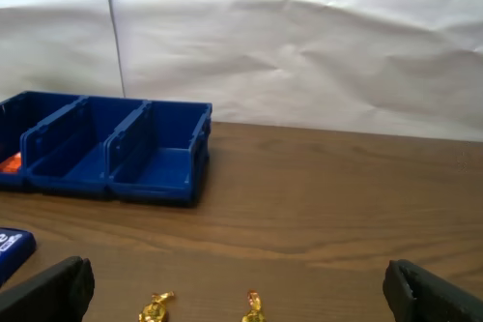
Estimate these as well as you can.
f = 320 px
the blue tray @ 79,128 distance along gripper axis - 0.35 metres
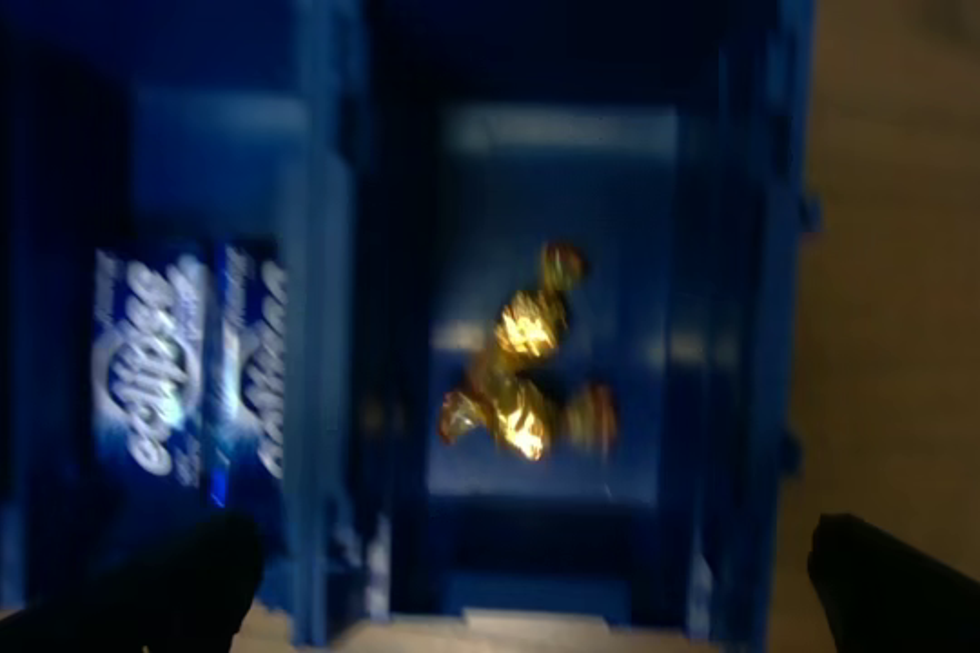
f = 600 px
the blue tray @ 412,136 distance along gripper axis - 0.10 metres
